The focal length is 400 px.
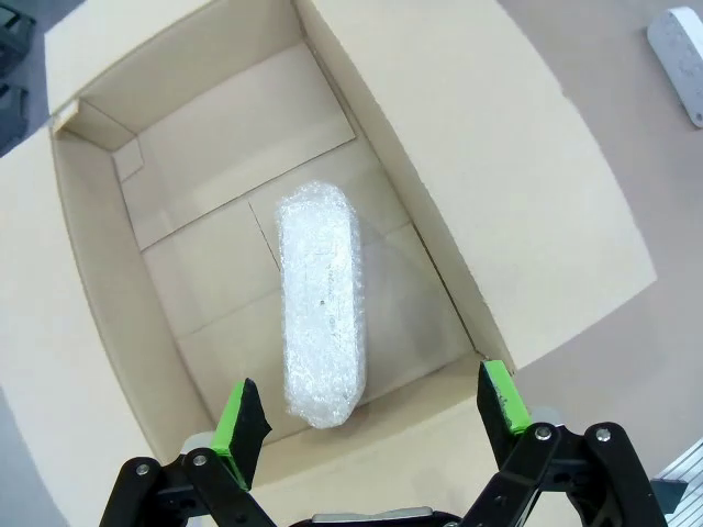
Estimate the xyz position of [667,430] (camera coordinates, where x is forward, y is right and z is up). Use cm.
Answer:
(30.7, 34.7, -17.8)

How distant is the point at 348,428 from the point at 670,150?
432mm

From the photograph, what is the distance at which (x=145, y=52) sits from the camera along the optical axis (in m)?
0.270

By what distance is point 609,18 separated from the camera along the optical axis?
1.078 ft

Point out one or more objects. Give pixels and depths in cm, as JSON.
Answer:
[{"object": "wrapped clock", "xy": [320, 302], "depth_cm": 26.0}, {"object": "cardboard box", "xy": [98, 253], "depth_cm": 29.0}]

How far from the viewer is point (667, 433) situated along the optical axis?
1.005ft

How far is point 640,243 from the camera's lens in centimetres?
21.3

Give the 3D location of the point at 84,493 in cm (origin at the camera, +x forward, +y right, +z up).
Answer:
(23.1, -21.5, -18.2)

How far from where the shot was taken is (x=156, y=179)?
1.189 feet

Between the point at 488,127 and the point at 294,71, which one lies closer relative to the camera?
the point at 488,127

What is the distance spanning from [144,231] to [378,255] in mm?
233

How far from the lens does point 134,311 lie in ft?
1.015

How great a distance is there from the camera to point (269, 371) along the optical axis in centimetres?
34.2

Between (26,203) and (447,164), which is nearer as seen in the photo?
(447,164)

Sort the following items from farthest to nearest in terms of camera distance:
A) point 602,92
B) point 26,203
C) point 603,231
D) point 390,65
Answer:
1. point 602,92
2. point 26,203
3. point 390,65
4. point 603,231

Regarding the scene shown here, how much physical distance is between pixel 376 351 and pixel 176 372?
18.2 cm

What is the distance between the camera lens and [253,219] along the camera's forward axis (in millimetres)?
350

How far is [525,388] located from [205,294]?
0.307m
